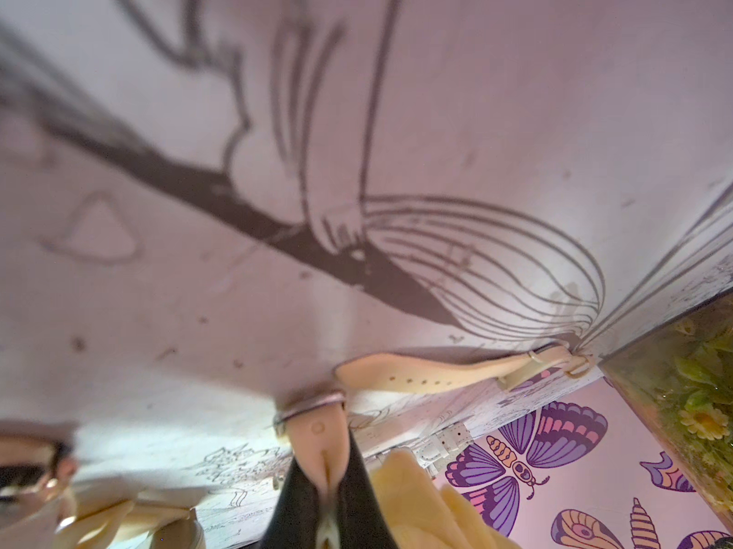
- Checking: how far is point (103, 327) from my camera right now? (in centimetres) No need to be exact. Leave out the unit.
= 3
- what is distance of point (140, 347) to the camera
(in centimetres) No need to be exact. Leave out the unit.
= 4
- How far into the scene is point (329, 345), counting from the camera? (in centimetres) No need to be exact. Leave out the unit.
= 6
- Am I right that point (631, 277) is closer to the camera than point (302, 389), or not?
= no
- Can you tell how far point (605, 438) is from the camera? (in centimetres) No need to be exact. Leave out the unit.
= 60
